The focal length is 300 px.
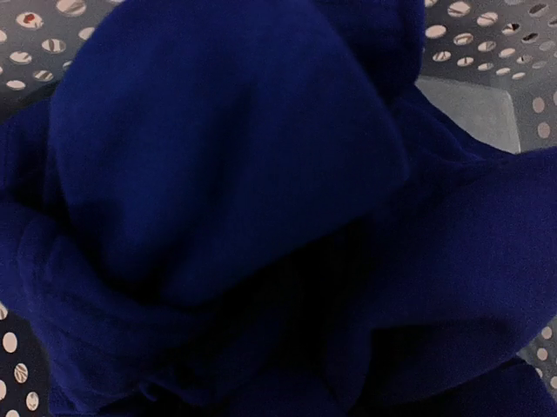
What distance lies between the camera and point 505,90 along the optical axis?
13.7cm

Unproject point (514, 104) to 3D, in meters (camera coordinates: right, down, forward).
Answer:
(0.148, -0.064, 0.138)

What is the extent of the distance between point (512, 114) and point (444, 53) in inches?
2.46

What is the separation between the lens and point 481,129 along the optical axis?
0.133m

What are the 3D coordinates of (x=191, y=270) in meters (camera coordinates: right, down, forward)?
(-0.020, 0.014, 0.063)

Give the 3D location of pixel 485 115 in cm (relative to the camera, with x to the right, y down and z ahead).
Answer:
(11.5, -5.2, 13.4)

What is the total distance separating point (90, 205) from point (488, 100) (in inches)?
7.52

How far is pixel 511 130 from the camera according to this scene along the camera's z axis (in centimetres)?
13.7

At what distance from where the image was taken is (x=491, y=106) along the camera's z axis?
135 millimetres

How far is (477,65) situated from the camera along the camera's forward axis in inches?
5.22

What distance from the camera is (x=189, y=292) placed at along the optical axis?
0.063 metres

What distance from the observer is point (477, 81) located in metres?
0.133

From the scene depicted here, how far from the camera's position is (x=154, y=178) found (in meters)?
0.058

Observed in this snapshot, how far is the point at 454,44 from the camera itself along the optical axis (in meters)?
0.124
